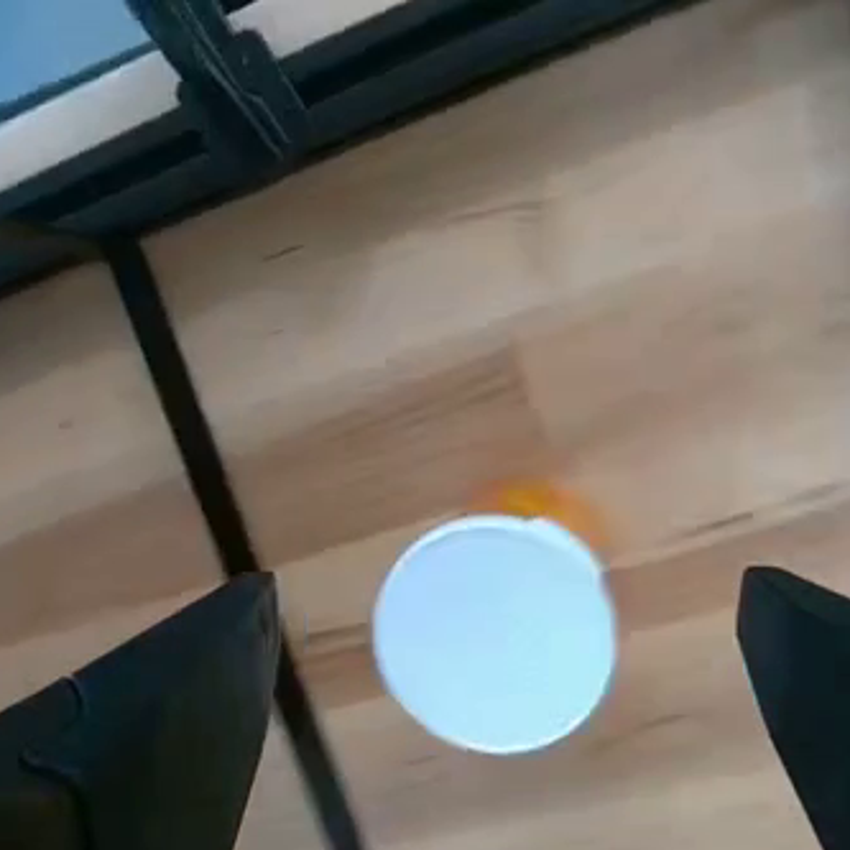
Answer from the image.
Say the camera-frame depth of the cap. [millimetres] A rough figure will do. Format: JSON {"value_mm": 155}
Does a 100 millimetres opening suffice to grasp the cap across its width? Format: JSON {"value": true}
